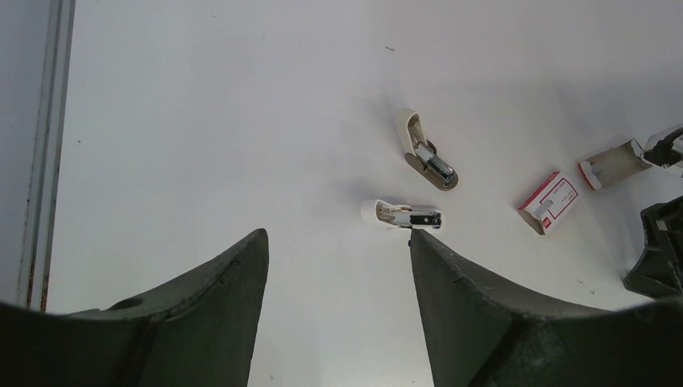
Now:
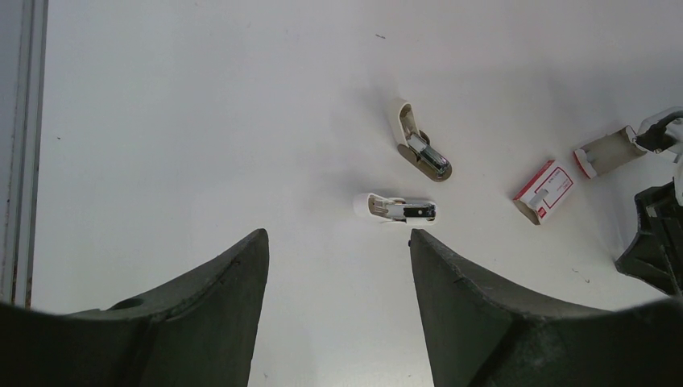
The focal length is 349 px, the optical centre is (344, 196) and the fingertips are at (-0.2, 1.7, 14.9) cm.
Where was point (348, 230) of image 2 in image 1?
[355, 236]
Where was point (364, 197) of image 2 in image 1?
[372, 204]
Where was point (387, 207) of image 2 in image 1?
[394, 214]
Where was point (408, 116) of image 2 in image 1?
[416, 126]
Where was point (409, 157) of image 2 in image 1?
[416, 166]
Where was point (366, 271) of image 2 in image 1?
[372, 276]
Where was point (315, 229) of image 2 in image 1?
[322, 234]
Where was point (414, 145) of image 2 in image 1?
[421, 154]
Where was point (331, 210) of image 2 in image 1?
[338, 215]
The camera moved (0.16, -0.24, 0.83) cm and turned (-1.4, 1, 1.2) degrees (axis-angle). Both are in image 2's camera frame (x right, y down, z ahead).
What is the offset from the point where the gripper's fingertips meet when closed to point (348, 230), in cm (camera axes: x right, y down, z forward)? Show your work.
Same point in image 1: (355, 236)
Lens distortion: small
Corrected for the turn = (355, 236) rotated by (1.4, -1, -1.2) degrees = (350, 227)
Disparity in y = 227 - 230 = -3 px, too small to triangulate
Depth ~ 37.5 cm
Right of the camera = (x - centre x) * depth / focal length = (348 - 344) * 37.5 / 349 = 0.4 cm
Down from the camera = (y - centre y) * depth / focal length = (230 - 196) * 37.5 / 349 = 3.7 cm
Offset = (right, down, depth) - fingertips = (0.4, 3.7, 37.5) - (-0.2, 1.7, 14.9) = (0.6, 2.0, 22.6) cm
If I closed now, would that point be between the fingertips? no
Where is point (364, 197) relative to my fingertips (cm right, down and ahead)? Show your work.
Same point in image 1: (372, 204)
Lens distortion: small
Corrected for the turn = (372, 204) rotated by (1.4, -1, -1.2) degrees = (366, 195)
Disparity in x = 366 - 364 = 2 px, too small to triangulate
Depth ~ 34.6 cm
Right of the camera = (x - centre x) * depth / focal length = (364 - 344) * 34.6 / 349 = 2.0 cm
Down from the camera = (y - centre y) * depth / focal length = (197 - 196) * 34.6 / 349 = 0.1 cm
Offset = (right, down, depth) - fingertips = (2.0, 0.1, 34.6) - (-0.2, 1.7, 14.9) = (2.2, -1.6, 19.7) cm
If I closed now, would that point be between the fingertips? no
